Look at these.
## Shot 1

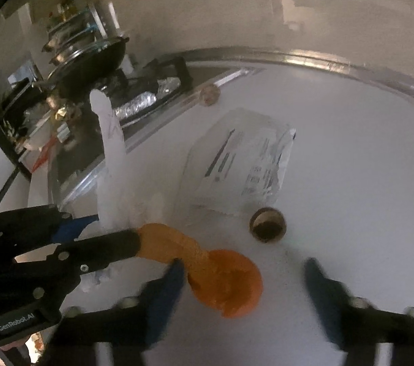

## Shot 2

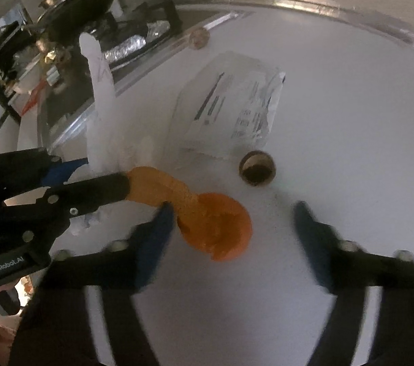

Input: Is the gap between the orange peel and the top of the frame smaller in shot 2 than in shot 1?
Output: yes
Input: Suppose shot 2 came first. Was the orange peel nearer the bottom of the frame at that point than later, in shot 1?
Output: no
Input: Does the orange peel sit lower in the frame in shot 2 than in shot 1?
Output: no
